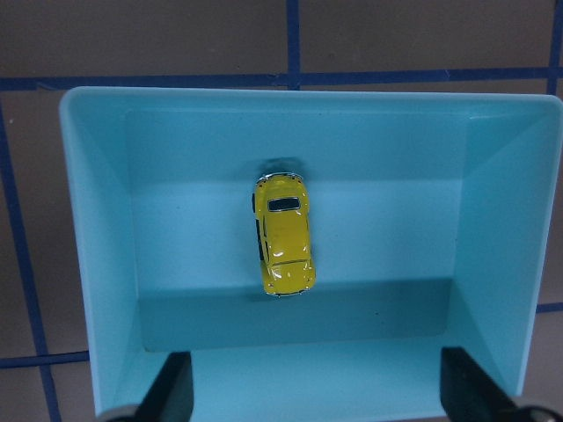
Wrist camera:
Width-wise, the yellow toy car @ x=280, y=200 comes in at 1.7 inches.
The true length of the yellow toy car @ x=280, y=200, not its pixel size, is 4.2 inches.
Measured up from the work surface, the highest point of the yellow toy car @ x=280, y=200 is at 1.4 inches.
